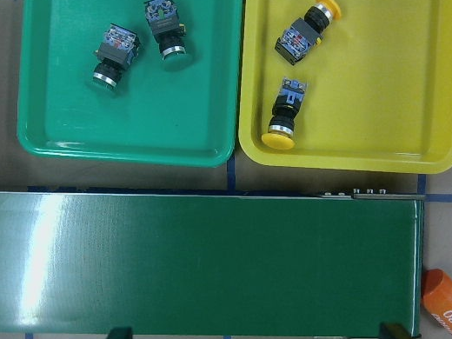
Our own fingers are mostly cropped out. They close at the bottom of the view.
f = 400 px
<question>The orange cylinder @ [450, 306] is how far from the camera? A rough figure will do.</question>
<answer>48 centimetres</answer>
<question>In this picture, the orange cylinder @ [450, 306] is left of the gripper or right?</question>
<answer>right</answer>
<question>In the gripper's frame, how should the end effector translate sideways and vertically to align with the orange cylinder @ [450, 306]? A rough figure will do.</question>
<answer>right: 26 centimetres and down: 12 centimetres</answer>
